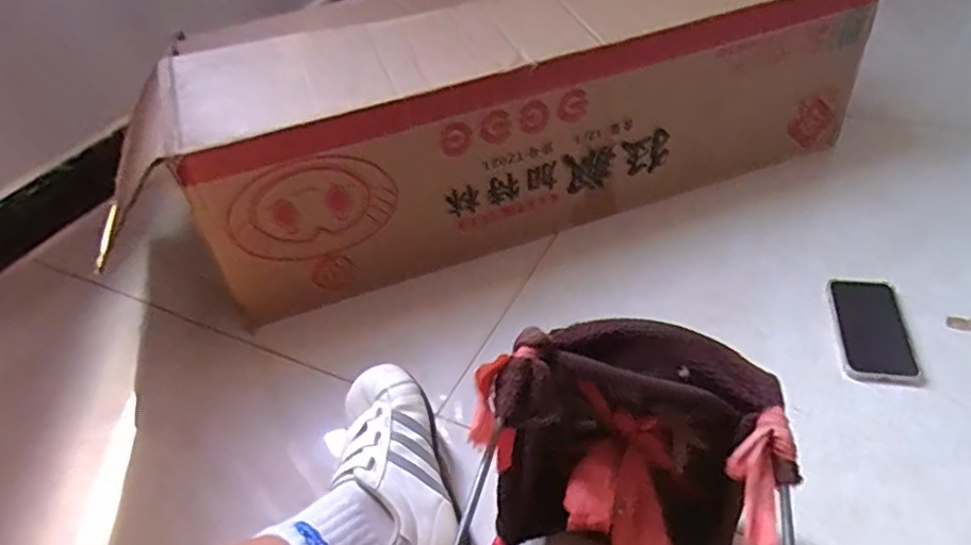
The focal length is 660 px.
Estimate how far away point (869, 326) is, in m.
0.758
